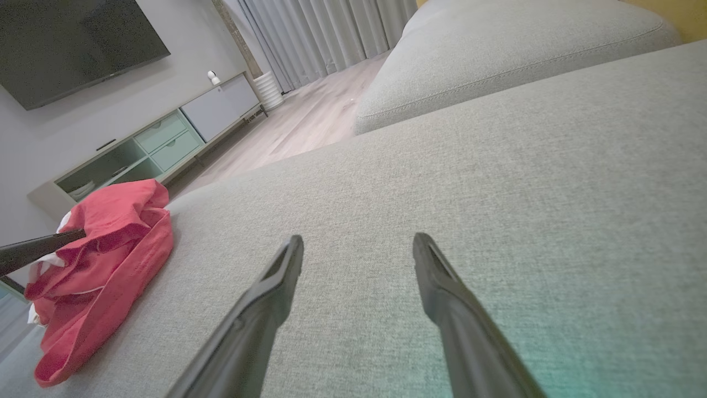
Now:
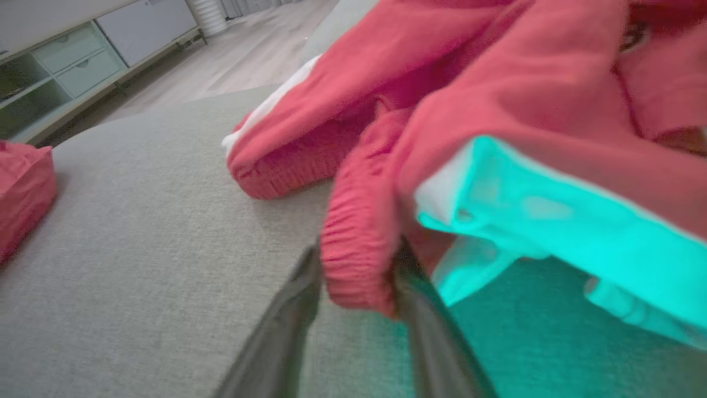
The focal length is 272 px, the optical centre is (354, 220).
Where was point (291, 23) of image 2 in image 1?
[337, 89]
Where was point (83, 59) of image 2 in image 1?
[171, 140]
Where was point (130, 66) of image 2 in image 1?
[207, 141]
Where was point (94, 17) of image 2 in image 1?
[179, 106]
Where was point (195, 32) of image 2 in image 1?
[258, 108]
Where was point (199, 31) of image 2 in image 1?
[260, 106]
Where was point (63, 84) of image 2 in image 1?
[155, 161]
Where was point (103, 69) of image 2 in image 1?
[186, 146]
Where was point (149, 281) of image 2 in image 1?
hidden
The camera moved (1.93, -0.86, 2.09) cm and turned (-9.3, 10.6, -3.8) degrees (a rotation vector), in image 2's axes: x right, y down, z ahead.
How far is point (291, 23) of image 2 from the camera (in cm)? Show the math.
Match in image 1: (337, 89)
Lens distortion: small
Without the rotation = (337, 89) rotated by (9.3, -10.6, 3.8) degrees = (292, 22)
Parallax in x = 292 − 291 = 1 px, too small to triangulate
Depth by eye ≈ 228.2 cm
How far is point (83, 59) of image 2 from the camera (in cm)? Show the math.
Match in image 1: (171, 140)
Lens distortion: too large to triangulate
Depth by eye ≈ 156.3 cm
